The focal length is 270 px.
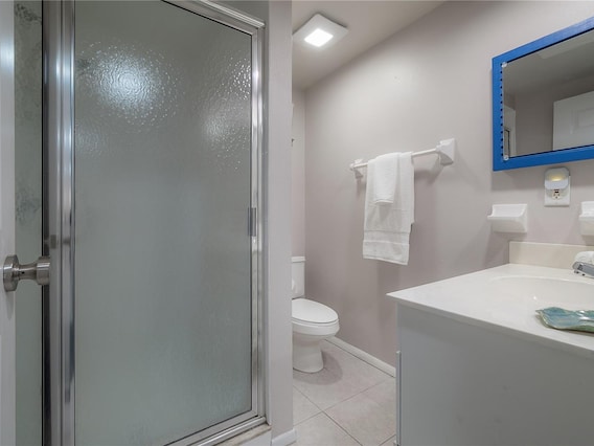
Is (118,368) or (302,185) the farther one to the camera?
(302,185)

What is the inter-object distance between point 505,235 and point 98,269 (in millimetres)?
1758

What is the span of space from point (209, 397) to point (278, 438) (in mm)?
393

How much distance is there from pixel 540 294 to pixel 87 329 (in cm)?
163

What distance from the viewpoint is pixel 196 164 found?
45.2 inches

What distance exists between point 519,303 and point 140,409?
4.41 feet

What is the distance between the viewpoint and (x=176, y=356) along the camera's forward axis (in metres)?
1.12

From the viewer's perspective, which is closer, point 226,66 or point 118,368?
point 118,368

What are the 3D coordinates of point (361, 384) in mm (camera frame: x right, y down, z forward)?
(419, 1046, 1766)

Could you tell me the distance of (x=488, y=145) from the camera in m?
1.39

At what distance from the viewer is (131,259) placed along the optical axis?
103cm

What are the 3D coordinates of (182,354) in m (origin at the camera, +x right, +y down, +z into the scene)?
(-0.47, 0.54, 1.13)

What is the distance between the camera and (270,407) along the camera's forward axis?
126cm

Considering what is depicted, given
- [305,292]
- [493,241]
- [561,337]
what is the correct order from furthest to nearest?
[305,292], [493,241], [561,337]

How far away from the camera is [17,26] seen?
2.87 ft

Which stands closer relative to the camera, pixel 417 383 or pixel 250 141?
pixel 417 383

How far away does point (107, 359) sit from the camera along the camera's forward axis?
3.26 feet

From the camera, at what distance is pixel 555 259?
3.72 ft

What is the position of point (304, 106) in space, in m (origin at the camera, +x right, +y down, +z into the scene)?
(0.08, -1.14, 2.67)

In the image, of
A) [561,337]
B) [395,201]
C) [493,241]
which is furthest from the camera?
[395,201]

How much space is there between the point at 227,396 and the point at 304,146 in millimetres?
2143

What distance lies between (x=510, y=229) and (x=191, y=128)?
1.51 m

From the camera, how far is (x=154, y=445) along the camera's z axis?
42.4 inches
